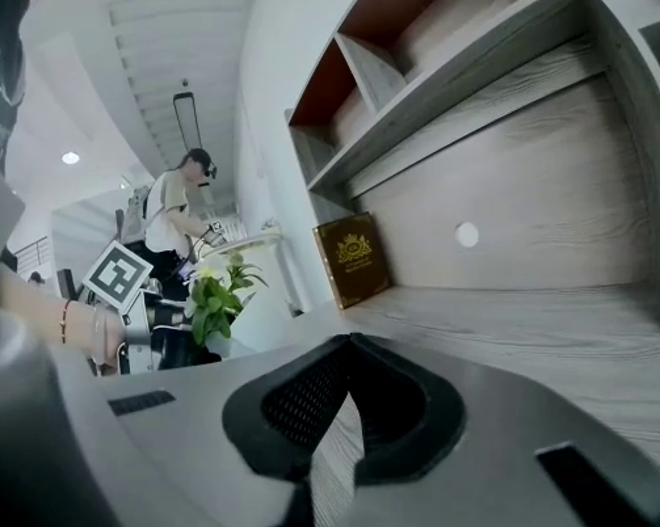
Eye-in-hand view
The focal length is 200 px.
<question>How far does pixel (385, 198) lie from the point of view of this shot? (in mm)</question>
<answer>~461 millimeters</answer>
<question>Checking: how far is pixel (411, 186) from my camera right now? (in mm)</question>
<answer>~383 millimeters</answer>
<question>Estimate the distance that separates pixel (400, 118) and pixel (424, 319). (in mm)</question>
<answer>~338 millimeters</answer>
